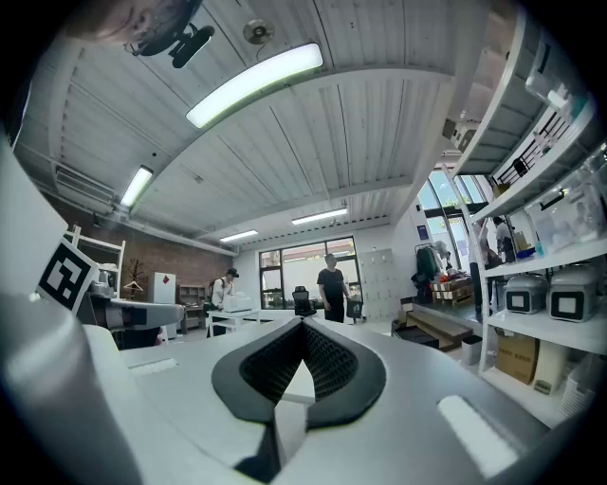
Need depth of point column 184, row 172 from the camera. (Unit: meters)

1.657 m

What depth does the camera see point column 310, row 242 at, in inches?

187.0 in

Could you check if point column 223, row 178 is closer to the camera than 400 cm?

yes

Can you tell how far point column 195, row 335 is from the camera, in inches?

105.3 in

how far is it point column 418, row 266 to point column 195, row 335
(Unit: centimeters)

597.1 cm

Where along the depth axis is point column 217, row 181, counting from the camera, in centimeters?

200.4 cm

